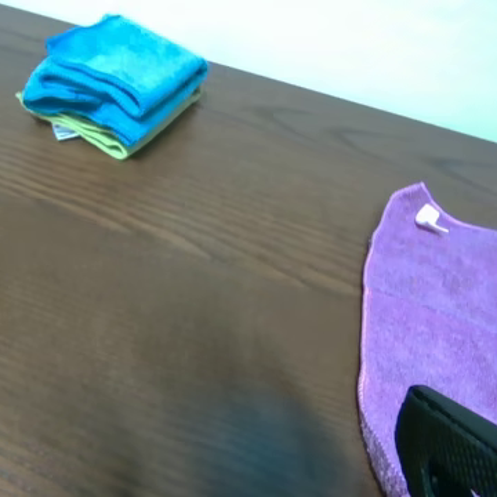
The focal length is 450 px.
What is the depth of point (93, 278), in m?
0.293
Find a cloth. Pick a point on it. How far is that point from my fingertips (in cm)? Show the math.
Where the fingertips would meet: at (184, 408), depth ≈ 9.5 cm
Cloth: at (116, 76), depth ≈ 35.2 cm
Forward = object depth − fingertip depth = 35.2 − 9.5 = 25.7 cm
Right of the fingertips ≈ -5.6 cm
Down from the fingertips ≈ -17.0 cm
Distance = √(forward² + right² + down²) = √(25.7² + (-5.6)² + (-17.0)²) = 31.3 cm
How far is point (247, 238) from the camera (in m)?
0.347
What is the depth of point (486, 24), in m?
0.494
